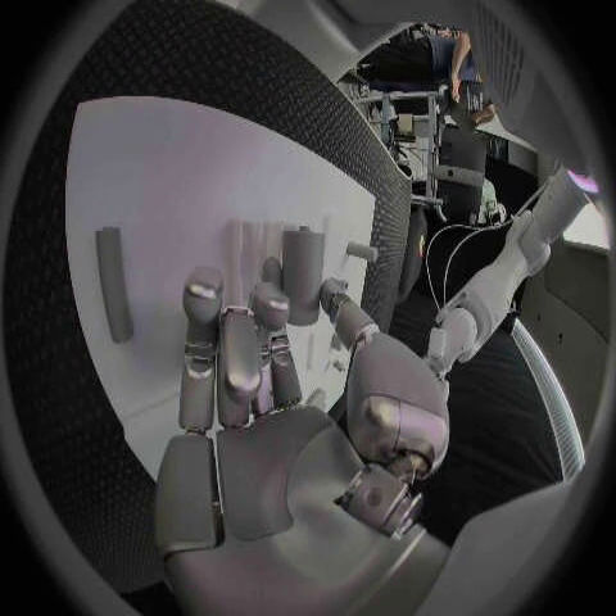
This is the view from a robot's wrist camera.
Which is the more distant of the spot at [270, 168] and the spot at [380, 159]?
=> The spot at [380, 159] is deeper.
Is it the case that the spot at [356, 202] lies farther from the camera than the spot at [402, 137]? True or false?
=> false
Estimate how far from the lens the spot at [326, 140] is. Answer in mm.
=> I'd estimate 166 mm.
What distance separates the spot at [239, 170] from the camera? Answer in mm.
=> I'd say 108 mm.
